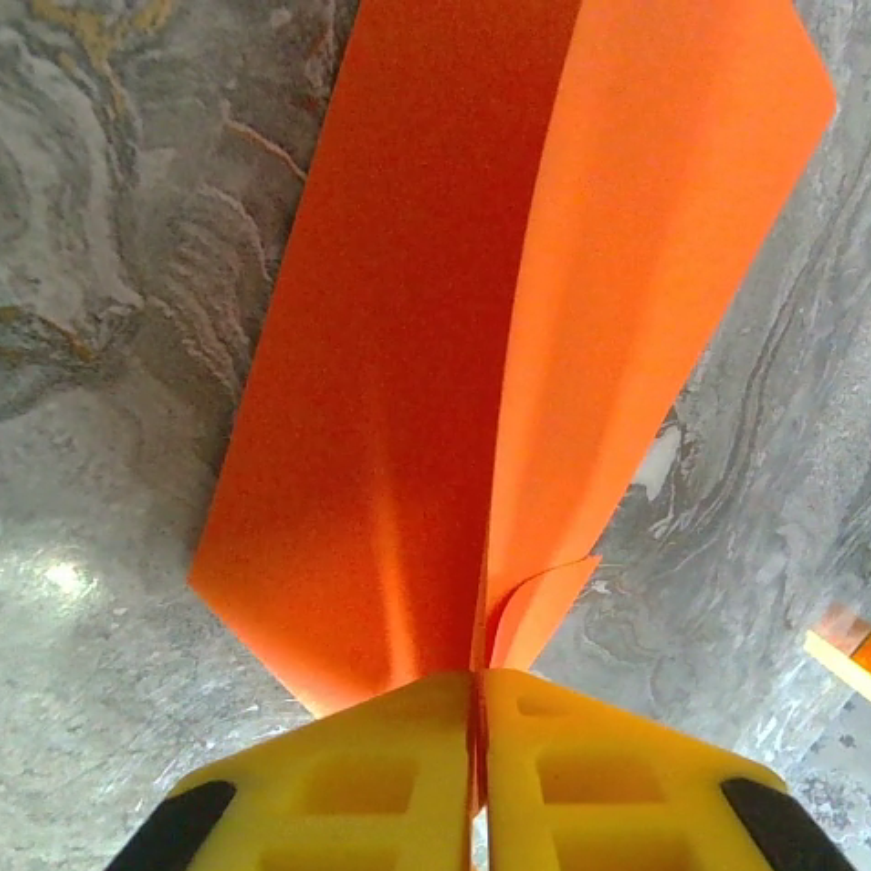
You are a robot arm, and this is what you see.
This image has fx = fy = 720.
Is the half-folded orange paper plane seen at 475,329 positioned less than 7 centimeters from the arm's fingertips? Yes
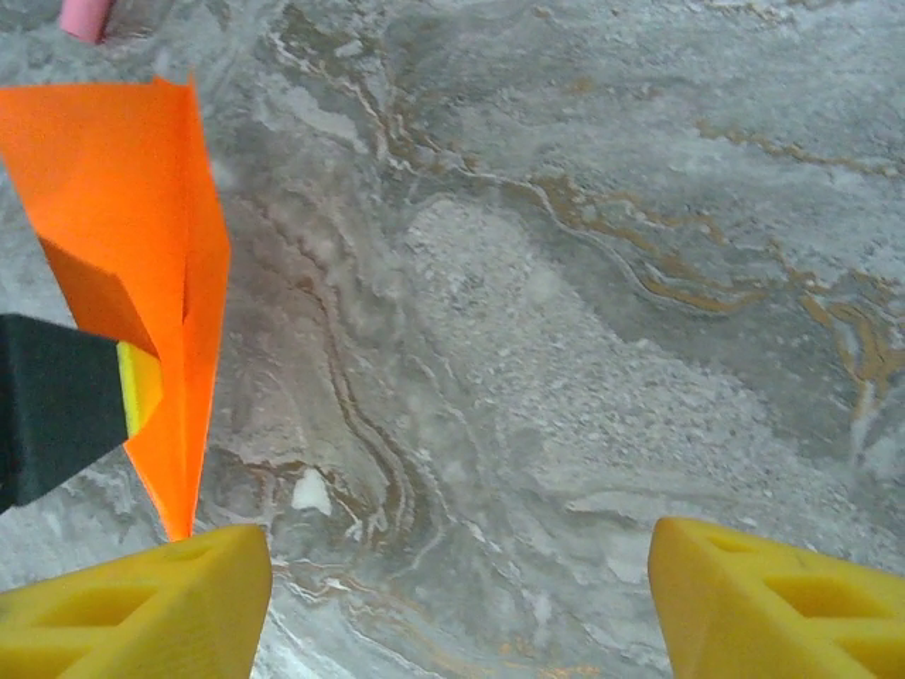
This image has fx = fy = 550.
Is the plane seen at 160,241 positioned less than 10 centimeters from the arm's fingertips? No
